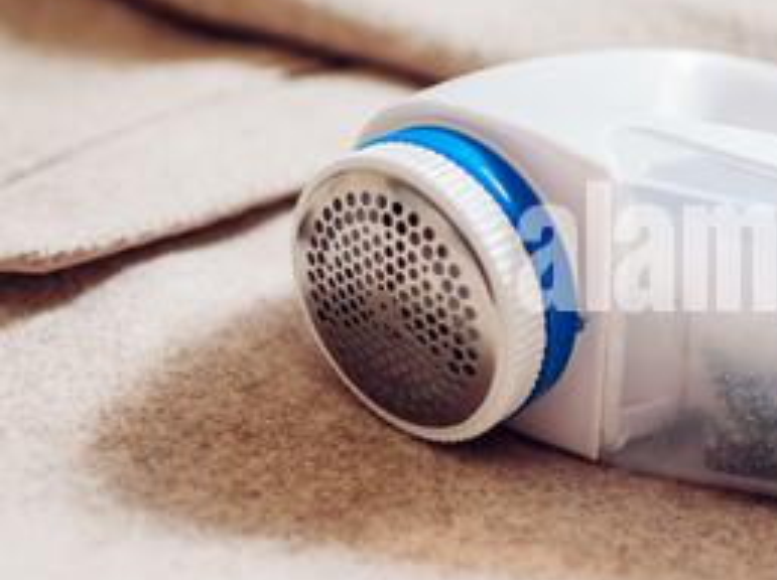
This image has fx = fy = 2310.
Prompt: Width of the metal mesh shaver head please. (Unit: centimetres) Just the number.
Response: 4.9

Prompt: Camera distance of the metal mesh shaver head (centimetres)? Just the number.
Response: 36.7

